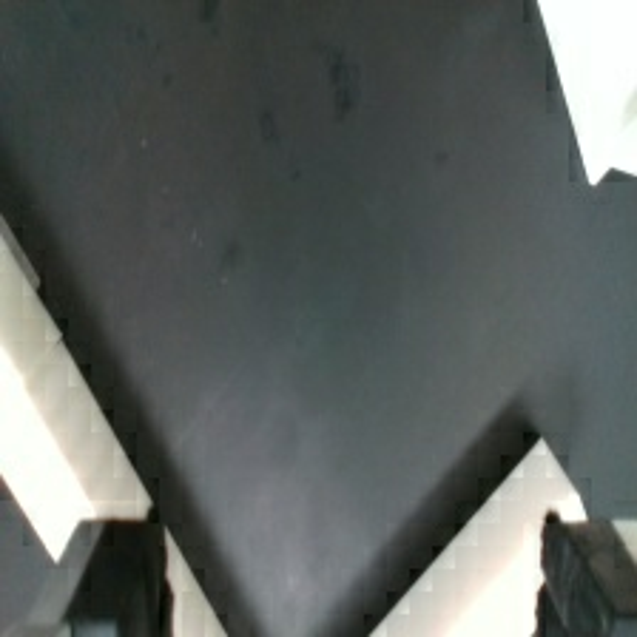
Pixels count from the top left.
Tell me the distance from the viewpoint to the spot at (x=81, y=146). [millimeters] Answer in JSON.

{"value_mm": 178}

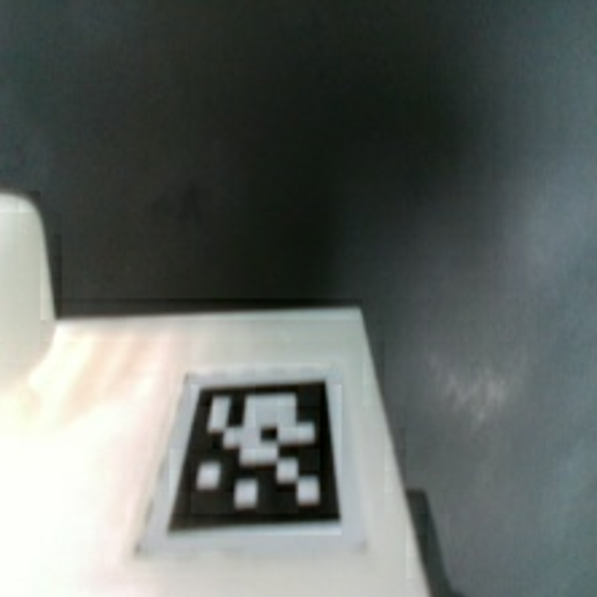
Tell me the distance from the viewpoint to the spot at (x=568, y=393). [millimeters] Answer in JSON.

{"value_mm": 116}

